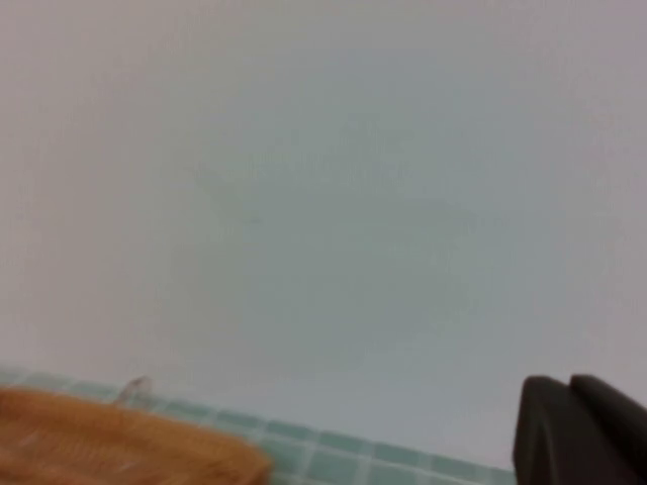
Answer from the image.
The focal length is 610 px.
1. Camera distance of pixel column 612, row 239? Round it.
Roughly 18 in
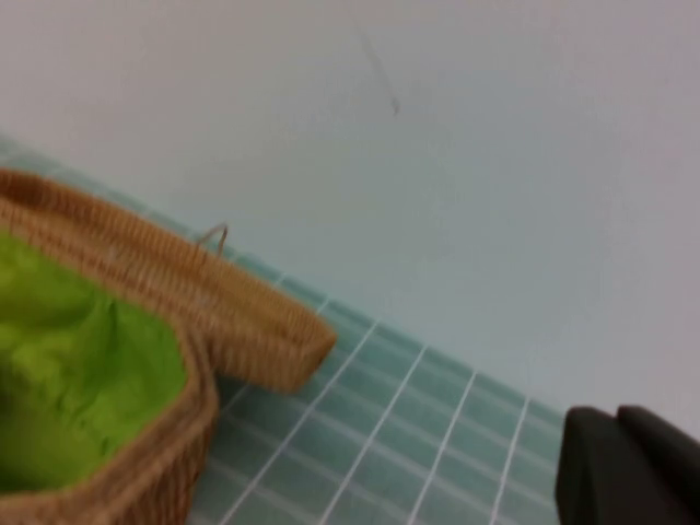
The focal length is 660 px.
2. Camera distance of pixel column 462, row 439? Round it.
Roughly 20 in
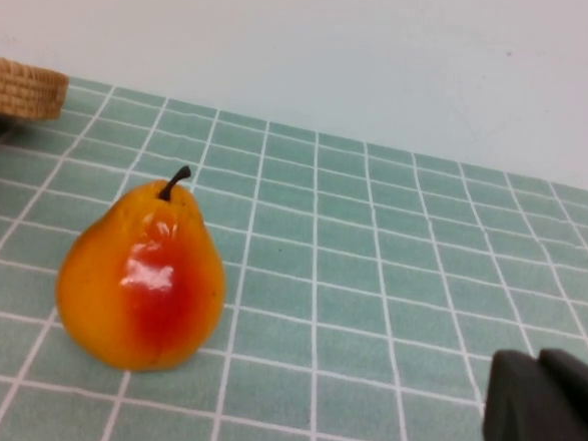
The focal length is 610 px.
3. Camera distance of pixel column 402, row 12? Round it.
Roughly 22 in
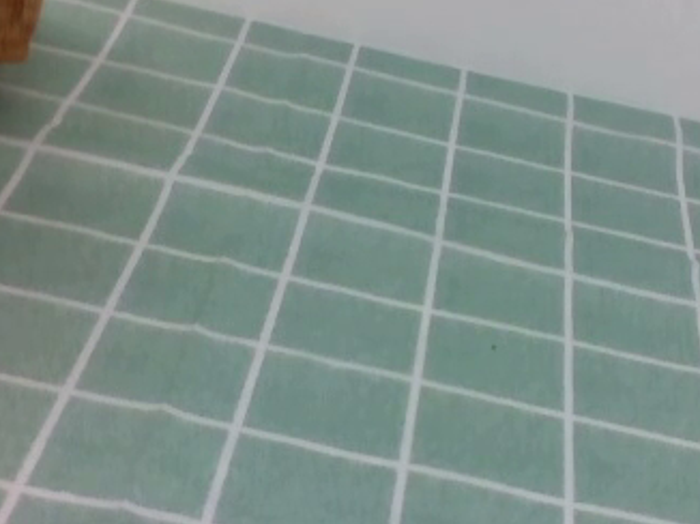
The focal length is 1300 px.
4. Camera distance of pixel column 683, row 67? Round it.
Roughly 24 in
